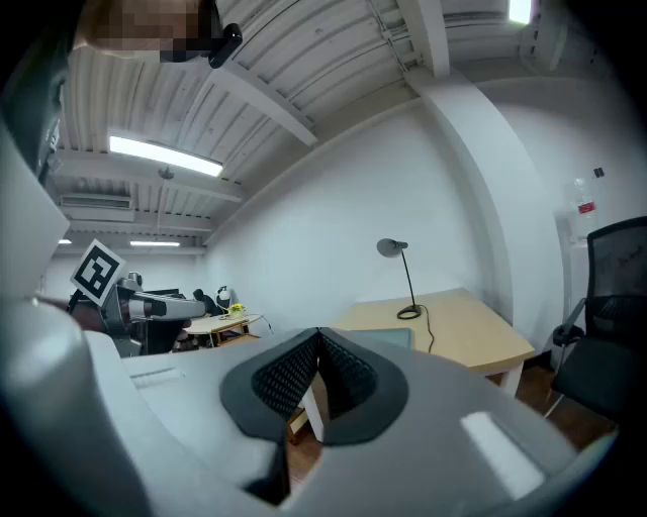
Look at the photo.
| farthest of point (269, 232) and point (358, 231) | point (269, 232) |
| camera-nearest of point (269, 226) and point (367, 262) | point (367, 262) |
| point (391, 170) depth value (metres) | 1.21 |
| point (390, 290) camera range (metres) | 1.24 |
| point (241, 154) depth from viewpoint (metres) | 1.71 |
